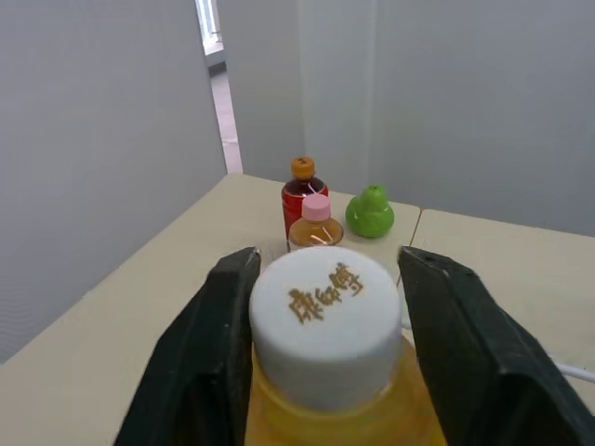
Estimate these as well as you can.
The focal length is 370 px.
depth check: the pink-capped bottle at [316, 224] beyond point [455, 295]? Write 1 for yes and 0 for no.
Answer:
1
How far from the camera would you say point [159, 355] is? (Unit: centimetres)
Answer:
6.2 centimetres
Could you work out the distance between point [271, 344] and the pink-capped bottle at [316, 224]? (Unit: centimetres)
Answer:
32.0 centimetres
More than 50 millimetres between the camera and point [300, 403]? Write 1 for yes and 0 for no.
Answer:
1
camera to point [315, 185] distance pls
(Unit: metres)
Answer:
0.448 metres
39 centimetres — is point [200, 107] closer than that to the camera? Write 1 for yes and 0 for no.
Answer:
0
